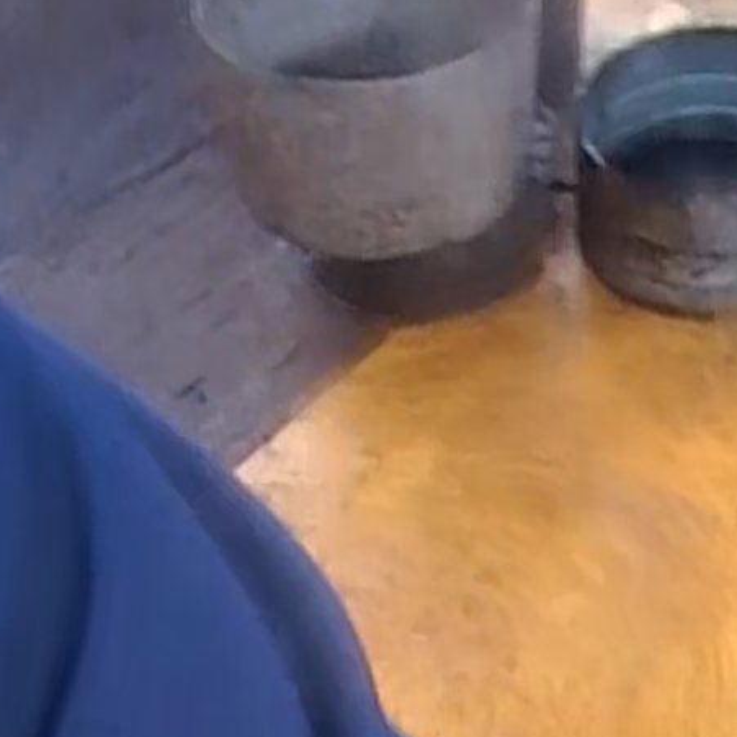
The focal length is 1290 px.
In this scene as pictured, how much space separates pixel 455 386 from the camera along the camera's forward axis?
1153mm

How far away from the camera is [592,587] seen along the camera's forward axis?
102.5cm

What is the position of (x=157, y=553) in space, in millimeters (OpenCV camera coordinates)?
(-40, 35, 245)

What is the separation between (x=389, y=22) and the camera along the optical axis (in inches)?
49.71

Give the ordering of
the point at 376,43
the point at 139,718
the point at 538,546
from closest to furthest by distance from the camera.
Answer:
the point at 139,718 < the point at 538,546 < the point at 376,43

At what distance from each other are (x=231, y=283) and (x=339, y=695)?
107.0 centimetres

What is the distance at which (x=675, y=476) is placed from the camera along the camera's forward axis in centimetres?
105.9

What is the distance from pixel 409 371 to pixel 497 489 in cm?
15.0

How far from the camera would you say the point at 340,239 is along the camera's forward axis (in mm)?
1123

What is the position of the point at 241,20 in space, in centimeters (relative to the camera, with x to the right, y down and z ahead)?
(-12.1, -33.5, 128.3)

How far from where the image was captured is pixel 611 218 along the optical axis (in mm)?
1112

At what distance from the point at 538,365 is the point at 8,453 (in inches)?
38.25

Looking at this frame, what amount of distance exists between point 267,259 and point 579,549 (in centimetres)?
45.2

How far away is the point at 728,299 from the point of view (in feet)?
3.696

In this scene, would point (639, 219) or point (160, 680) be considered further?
point (639, 219)

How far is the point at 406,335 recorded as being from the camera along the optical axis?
1206 mm

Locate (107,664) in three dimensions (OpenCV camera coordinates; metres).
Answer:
(-0.048, 0.054, 0.236)

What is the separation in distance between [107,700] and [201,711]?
24 mm

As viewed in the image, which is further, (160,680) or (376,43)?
(376,43)

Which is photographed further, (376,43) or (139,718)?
(376,43)

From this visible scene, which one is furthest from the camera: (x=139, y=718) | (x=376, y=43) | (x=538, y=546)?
(x=376, y=43)

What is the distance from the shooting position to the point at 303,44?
1.325m
